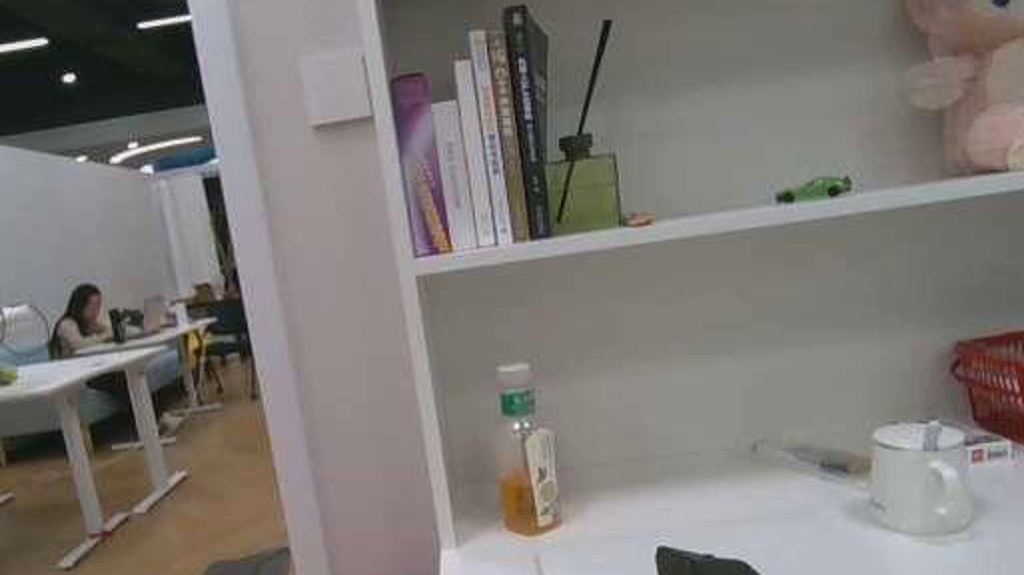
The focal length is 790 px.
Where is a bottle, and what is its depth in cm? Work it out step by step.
Location: (521, 446)
Opposite edges: (517, 363), (531, 535)
Size in pixels = sqrt((531 - 517)^2 + (535 - 363)^2) = 173 px
Actual size ≈ 20.8 cm
Distance = focal length * actual size / size in pixels = 790 * 20.8 / 173 = 95.0 cm
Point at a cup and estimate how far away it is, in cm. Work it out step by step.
Location: (921, 496)
Opposite edges: (923, 424), (923, 534)
Size in pixels = 534 - 424 = 110 px
Actual size ≈ 11.5 cm
Distance = focal length * actual size / size in pixels = 790 * 11.5 / 110 = 82.6 cm
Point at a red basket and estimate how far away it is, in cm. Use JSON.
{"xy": [1015, 376], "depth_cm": 96.9}
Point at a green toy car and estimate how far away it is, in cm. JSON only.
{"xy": [823, 186], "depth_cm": 92.1}
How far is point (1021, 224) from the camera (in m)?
1.080
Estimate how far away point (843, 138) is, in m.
1.063
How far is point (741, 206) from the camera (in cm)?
108.1
